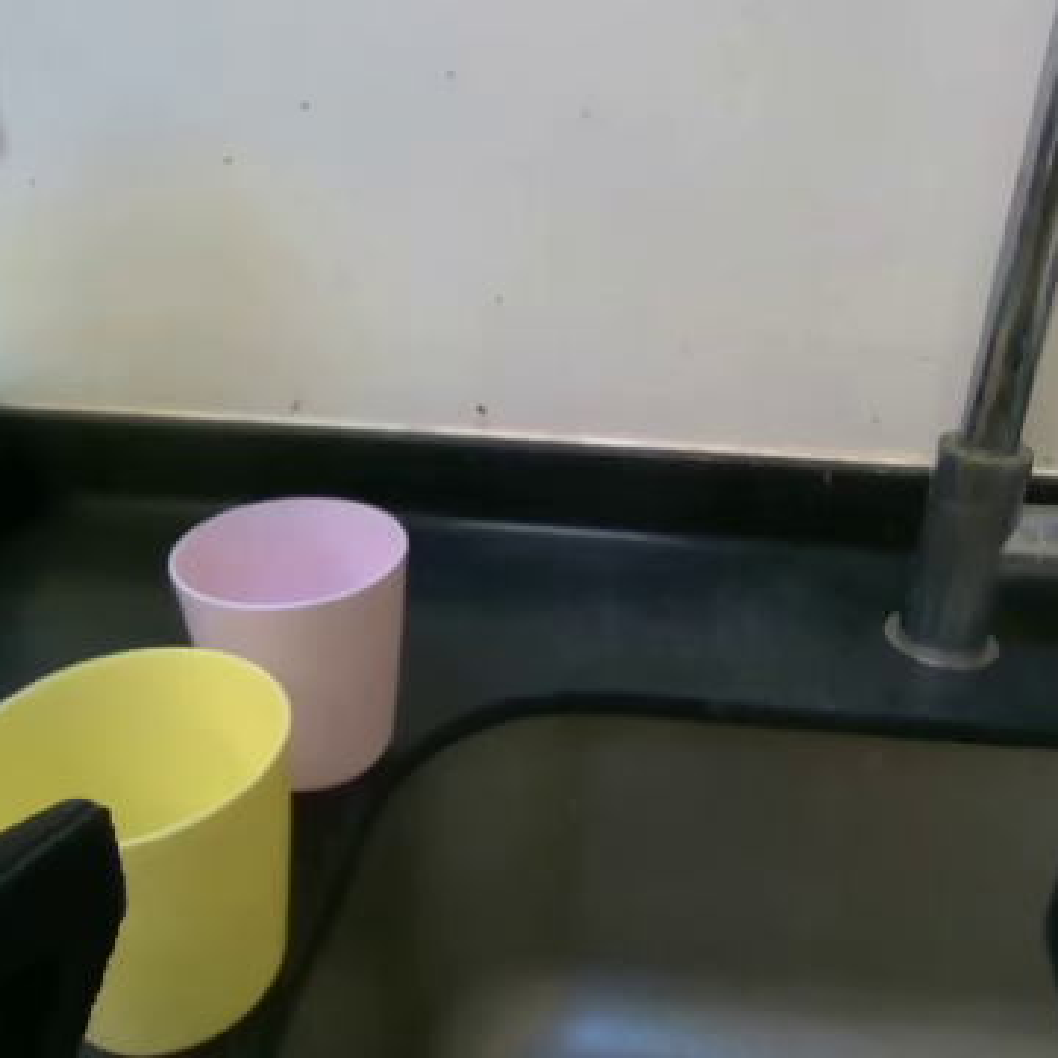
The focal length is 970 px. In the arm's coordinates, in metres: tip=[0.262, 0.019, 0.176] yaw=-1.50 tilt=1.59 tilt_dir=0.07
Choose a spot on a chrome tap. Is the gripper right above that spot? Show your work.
Chrome tap: pixel (1018, 324)
Spot straight below the gripper: below the picture
Gap right in the picture: about 0.150 m
Gap up in the picture: about 0.281 m
Picture right, in the arm's axes = (cos(yaw), sin(yaw)) = (cos(-1.50), sin(-1.50)) = (0.071, -0.997)
Picture up, in the arm's axes = (-sin(yaw), cos(yaw)) = (0.997, 0.071)
Move = gap right * picture right + gap up * picture up = 0.150 * (0.071, -0.997) + 0.281 * (0.997, 0.071) = (0.291, -0.130) m
New position = tip + move = (0.262, 0.019) + (0.291, -0.130) = (0.553, -0.111) m
Distance to move = sqrt(0.291^2 + (-0.130)^2) = 0.319 m
Lined up (within 0.02 m)? 0.319 >= 0.02, so no
